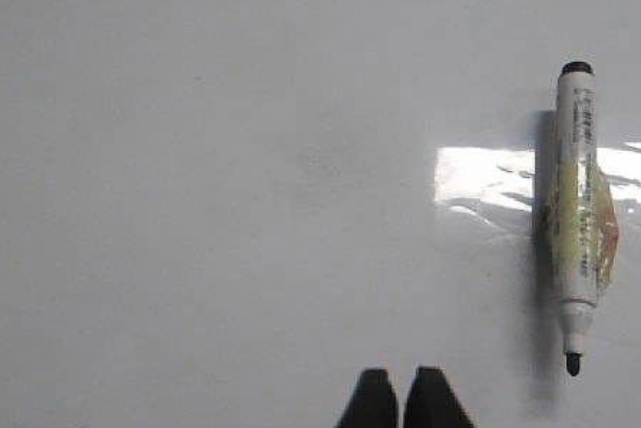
> If the photo were flipped horizontally, which side would the board located at column 201, row 190 be on, right or left?
A) right
B) left
A
> Moving the board located at column 201, row 190 the greatest distance sideways to touch a side border, which border, right or left, would it touch?
A) left
B) right
B
> Is the uncapped white marker located at column 575, row 210 in the direction the gripper goes when it moves right in the camera image?
A) no
B) yes
B
> Which border of the image, right or left, is farther from the uncapped white marker located at column 575, row 210?
A) right
B) left
B
